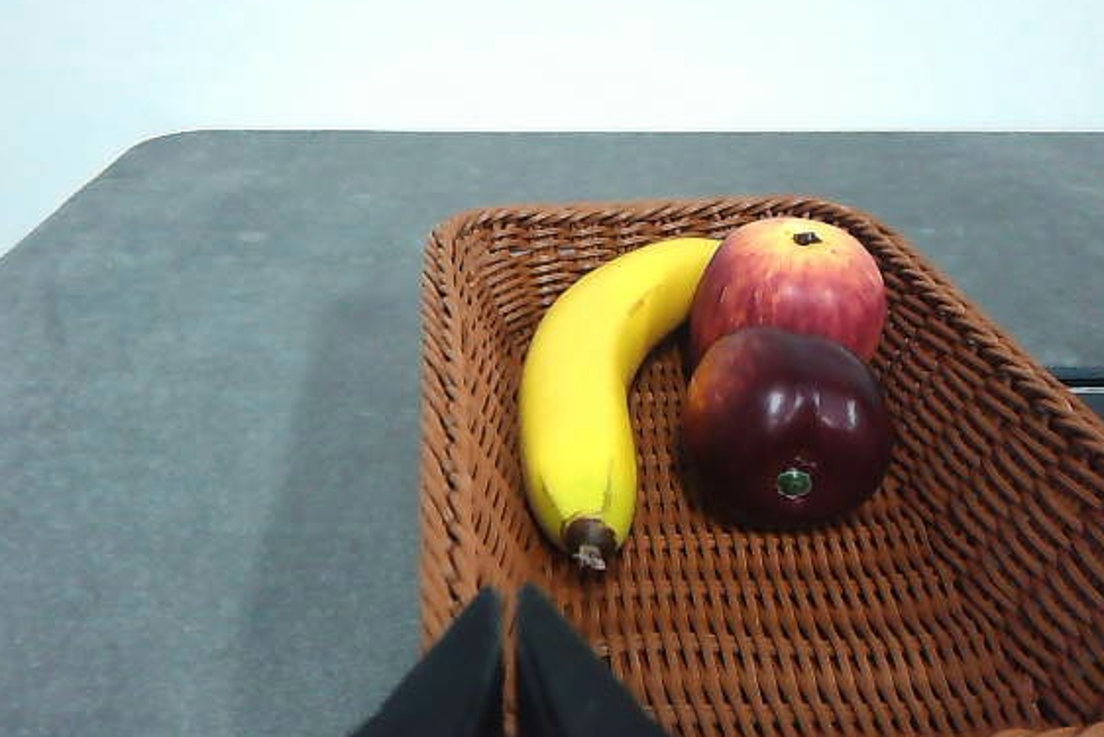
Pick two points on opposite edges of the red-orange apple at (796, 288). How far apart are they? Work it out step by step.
True span ≈ 6.6 cm
Edges: (698, 288), (884, 288)
Span in pixels = 884 - 698 = 186 px
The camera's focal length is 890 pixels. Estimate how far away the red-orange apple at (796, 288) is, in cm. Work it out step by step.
Distance = focal length · true span / span in pixels = 890 · 6.6 / 186 = 31.6 cm
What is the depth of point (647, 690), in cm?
24.6
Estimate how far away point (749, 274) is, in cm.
32.5
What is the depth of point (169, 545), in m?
0.306
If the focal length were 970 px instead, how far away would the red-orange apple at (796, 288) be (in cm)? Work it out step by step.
Distance = focal length · true span / span in pixels = 970 · 6.6 / 186 = 34.4 cm
